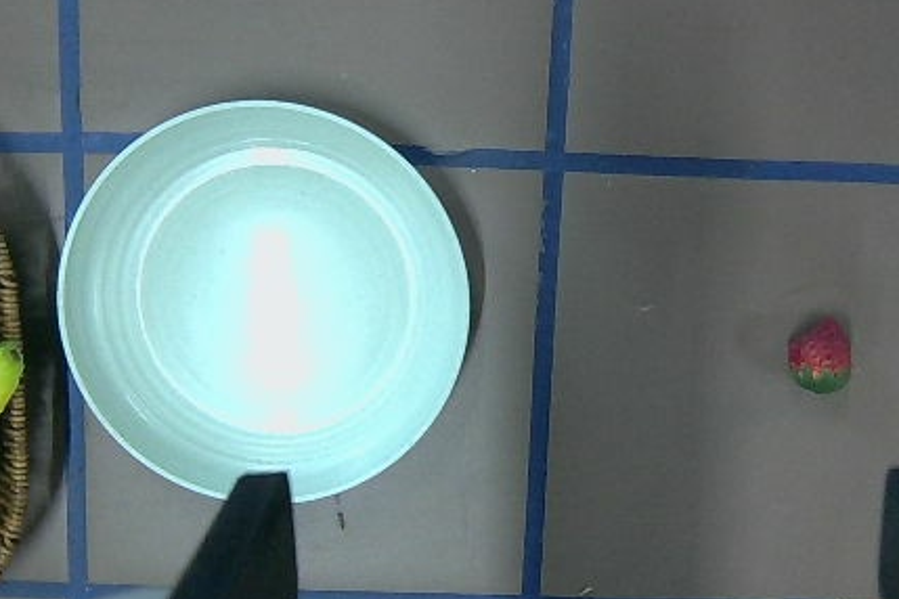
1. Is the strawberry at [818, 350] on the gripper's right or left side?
Right
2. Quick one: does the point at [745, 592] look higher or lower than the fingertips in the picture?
Lower
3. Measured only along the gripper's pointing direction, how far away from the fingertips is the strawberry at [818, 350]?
13in
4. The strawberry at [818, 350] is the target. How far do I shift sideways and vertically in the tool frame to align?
5in right, 3in down
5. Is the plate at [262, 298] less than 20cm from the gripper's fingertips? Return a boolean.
False
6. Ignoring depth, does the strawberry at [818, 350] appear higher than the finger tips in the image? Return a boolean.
True
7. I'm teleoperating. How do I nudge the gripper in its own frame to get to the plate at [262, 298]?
6in left, 2in down, 13in forward
